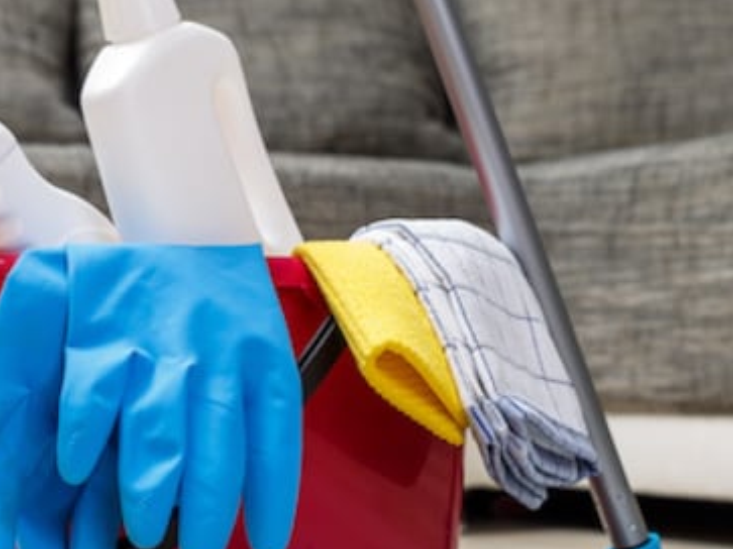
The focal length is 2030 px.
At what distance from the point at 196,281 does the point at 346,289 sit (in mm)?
79

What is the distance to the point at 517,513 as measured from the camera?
2618mm

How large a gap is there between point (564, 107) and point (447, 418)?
184 cm

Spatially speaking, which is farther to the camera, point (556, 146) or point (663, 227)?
point (556, 146)

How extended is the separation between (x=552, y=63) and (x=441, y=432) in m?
1.88

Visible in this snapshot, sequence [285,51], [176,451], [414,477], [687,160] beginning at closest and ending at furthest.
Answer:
[176,451] < [414,477] < [687,160] < [285,51]

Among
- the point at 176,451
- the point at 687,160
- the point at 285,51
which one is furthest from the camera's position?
the point at 285,51

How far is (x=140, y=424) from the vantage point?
2.79 feet

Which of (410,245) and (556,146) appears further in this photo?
(556,146)

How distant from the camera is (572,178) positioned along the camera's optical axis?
2338 mm

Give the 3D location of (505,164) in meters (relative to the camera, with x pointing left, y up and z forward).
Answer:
(-0.07, 0.06, 1.11)

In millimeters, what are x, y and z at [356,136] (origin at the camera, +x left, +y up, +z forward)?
(14, 180, 2661)

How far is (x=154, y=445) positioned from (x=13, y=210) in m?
0.18

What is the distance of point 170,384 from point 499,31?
205 cm

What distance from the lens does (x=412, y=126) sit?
271 cm

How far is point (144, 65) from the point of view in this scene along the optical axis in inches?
37.8

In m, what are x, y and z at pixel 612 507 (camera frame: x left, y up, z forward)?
(-0.13, -0.12, 1.05)

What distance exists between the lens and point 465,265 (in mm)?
980

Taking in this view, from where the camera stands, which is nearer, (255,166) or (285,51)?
(255,166)

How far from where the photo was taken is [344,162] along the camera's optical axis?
2.39 metres

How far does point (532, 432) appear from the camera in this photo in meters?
0.97

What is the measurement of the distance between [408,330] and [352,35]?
6.00 ft

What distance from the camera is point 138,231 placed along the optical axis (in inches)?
37.9
